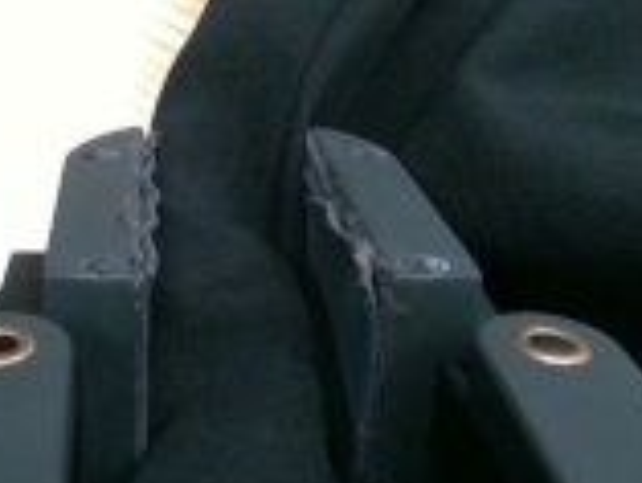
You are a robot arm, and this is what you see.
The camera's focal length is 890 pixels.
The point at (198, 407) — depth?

8.8 centimetres or so.

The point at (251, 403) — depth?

9.0 centimetres or so.

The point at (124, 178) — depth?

8.8 centimetres or so.

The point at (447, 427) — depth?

7.9 centimetres or so.

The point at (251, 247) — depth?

10.0 centimetres or so.

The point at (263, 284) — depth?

9.7 centimetres or so.

